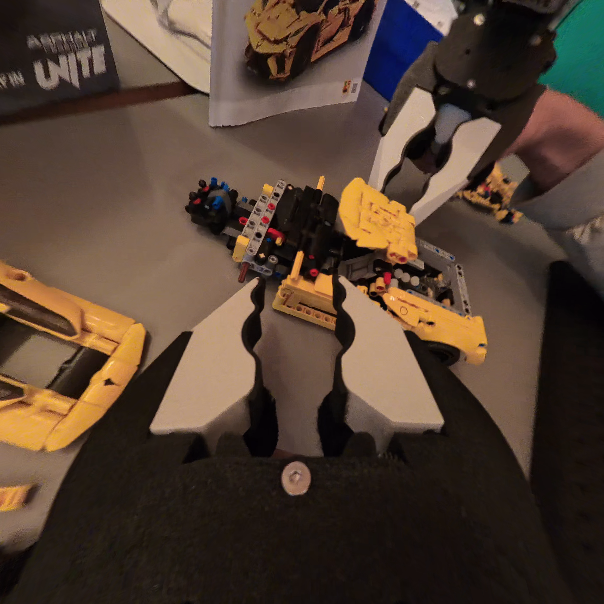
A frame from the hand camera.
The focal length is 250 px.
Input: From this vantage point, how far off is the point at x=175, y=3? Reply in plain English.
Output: The camera is separated from the point at x=175, y=3 by 12.4 in.
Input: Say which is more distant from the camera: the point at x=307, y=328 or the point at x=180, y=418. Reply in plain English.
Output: For the point at x=307, y=328 versus the point at x=180, y=418, the deeper object is the point at x=307, y=328.
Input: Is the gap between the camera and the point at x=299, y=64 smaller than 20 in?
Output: yes
